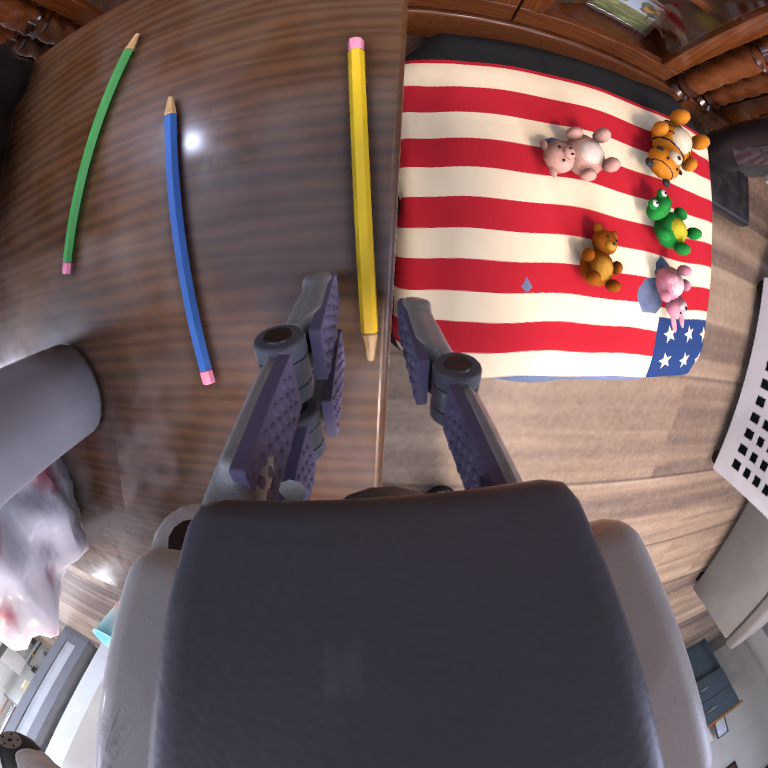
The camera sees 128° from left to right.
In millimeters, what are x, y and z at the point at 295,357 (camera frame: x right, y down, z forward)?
(-23, -7, 88)

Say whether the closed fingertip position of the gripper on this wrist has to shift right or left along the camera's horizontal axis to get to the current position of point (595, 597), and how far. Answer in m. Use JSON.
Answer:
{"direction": "right", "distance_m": 0.019}

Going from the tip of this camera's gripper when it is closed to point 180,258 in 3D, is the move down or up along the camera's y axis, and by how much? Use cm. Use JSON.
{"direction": "up", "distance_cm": 4.8}

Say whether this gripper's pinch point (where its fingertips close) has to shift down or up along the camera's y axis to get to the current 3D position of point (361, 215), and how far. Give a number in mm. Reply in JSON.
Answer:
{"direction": "up", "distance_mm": 59}

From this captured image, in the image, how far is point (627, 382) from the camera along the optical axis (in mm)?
654

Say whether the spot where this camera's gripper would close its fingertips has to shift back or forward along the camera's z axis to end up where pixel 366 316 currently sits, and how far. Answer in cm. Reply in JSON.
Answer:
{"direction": "forward", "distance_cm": 2.7}

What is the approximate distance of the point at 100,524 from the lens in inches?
9.25

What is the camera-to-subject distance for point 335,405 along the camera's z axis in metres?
0.120

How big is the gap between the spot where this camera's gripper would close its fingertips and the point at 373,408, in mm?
59

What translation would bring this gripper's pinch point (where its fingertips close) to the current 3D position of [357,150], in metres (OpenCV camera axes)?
(-0.007, -0.089, -0.001)

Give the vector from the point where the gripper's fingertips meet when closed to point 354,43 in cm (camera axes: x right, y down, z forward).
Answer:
(-0.9, -14.9, -2.3)

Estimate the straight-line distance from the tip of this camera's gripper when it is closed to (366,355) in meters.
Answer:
0.037

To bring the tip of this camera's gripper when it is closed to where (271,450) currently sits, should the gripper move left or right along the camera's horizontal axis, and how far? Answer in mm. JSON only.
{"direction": "left", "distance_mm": 18}

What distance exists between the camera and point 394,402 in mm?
681

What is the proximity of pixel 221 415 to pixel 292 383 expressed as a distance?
127mm

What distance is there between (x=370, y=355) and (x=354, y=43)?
0.163 meters

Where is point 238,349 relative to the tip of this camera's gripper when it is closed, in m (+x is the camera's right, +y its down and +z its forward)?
(-0.073, -0.001, 0.041)

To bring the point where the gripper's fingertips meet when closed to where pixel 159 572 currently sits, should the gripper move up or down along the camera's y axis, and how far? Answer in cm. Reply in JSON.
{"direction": "down", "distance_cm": 4.3}

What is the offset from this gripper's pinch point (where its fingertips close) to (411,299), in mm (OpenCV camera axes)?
(16, -17, 4)
